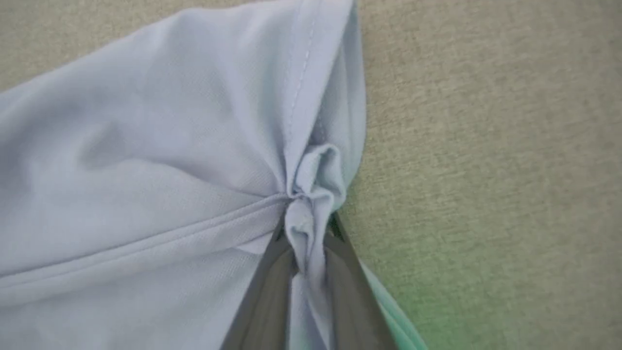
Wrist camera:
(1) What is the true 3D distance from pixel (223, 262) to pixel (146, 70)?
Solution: roughly 8.4 centimeters
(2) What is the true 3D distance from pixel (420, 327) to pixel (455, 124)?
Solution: roughly 8.0 centimeters
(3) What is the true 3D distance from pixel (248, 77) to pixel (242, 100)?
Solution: roughly 0.9 centimeters
